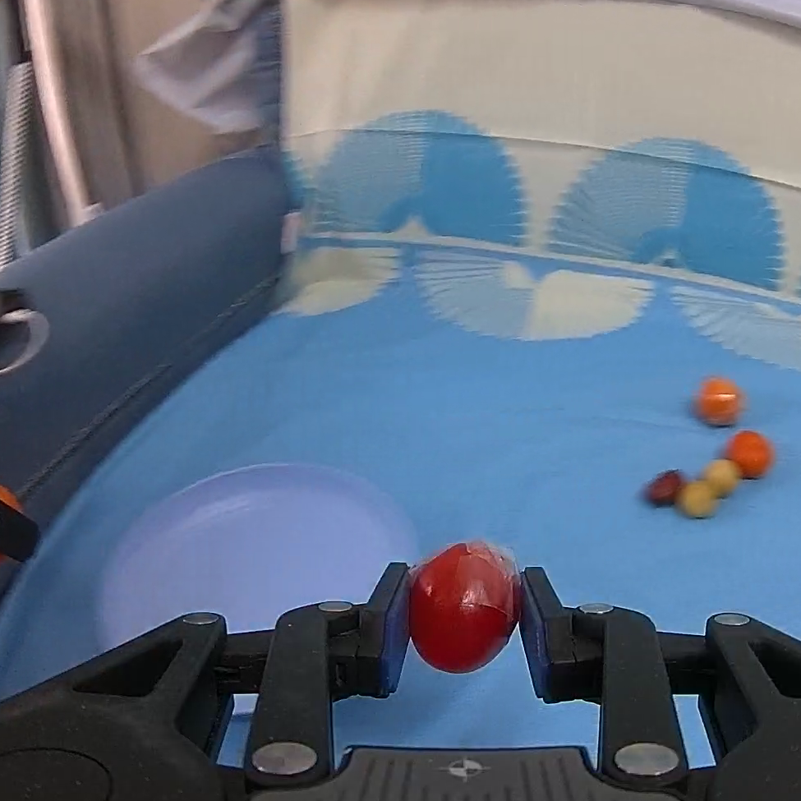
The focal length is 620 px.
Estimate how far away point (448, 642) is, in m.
0.123
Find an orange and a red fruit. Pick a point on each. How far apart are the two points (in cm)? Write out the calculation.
Orange: pixel (748, 451), depth: about 42.2 cm
Red fruit: pixel (465, 591), depth: about 12.5 cm
Gap across the image: about 20.9 cm
Depth gap = 42.2 - 12.5 = 29.7 cm
Distance = sqrt(gap across the image^2 + depth gap^2) = sqrt(20.9^2 + 29.7^2) = 36.3 cm
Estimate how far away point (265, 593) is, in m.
0.355
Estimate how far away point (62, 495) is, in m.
0.398
